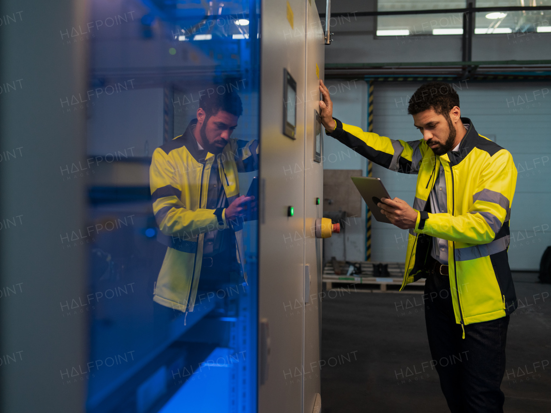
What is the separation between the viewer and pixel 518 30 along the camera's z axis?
7050mm

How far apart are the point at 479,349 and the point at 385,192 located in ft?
2.55

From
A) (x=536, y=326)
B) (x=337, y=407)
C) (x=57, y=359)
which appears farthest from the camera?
(x=536, y=326)

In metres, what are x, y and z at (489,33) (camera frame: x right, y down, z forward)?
(3.43, -2.77, 7.10)

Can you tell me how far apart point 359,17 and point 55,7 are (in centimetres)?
729

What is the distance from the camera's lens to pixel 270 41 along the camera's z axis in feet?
3.73

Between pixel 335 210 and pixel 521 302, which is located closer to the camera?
pixel 521 302

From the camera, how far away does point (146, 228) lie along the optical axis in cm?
103

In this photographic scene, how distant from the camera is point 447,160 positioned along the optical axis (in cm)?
199

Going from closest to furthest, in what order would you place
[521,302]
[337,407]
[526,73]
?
[337,407] < [521,302] < [526,73]

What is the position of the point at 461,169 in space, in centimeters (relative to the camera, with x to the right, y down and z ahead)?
(82, -16, 196)

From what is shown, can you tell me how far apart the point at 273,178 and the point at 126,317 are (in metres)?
0.50

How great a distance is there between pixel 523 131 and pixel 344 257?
11.6ft

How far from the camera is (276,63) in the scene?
121 cm

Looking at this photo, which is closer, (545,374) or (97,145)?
(97,145)

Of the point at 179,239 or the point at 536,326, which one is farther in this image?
the point at 536,326

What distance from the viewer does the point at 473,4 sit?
282 inches

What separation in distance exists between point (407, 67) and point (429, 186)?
16.9 ft

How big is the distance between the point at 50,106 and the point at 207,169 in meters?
0.38

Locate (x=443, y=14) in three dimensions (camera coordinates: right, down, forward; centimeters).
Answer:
(270, -308, 714)

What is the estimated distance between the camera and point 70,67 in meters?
0.81

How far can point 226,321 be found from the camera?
111cm

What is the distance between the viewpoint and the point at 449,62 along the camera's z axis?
21.0ft
